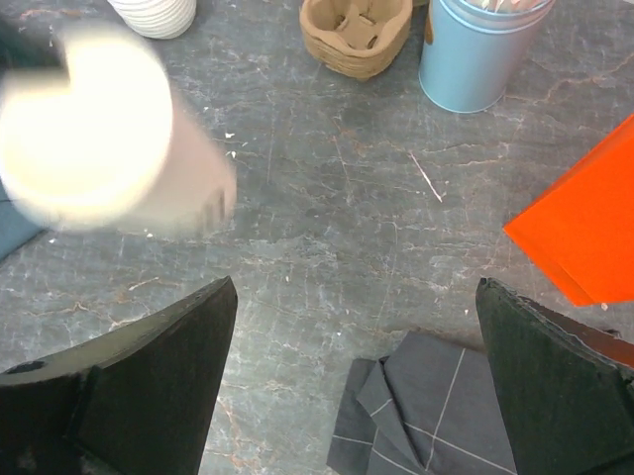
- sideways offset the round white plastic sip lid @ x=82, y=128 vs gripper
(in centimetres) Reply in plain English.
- To line the gripper up with the round white plastic sip lid @ x=82, y=128, it needs to move 13.3 centimetres left.
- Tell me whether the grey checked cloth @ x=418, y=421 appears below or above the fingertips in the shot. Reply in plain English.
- In the shot, the grey checked cloth @ x=418, y=421 is below the fingertips.
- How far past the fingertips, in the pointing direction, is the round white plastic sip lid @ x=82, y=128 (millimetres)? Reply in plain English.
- Along the gripper's pointing direction, the round white plastic sip lid @ x=82, y=128 lies ahead of the fingertips by 91 millimetres.
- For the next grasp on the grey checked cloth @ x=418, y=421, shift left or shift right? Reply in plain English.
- With the gripper as reference, the grey checked cloth @ x=418, y=421 sits to the right.
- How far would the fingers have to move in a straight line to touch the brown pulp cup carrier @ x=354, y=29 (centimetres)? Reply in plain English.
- The brown pulp cup carrier @ x=354, y=29 lies roughly 41.9 centimetres from the fingertips.
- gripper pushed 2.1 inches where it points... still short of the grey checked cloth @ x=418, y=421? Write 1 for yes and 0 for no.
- 0
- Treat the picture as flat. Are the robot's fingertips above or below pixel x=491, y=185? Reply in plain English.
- In the picture, the robot's fingertips are below pixel x=491, y=185.
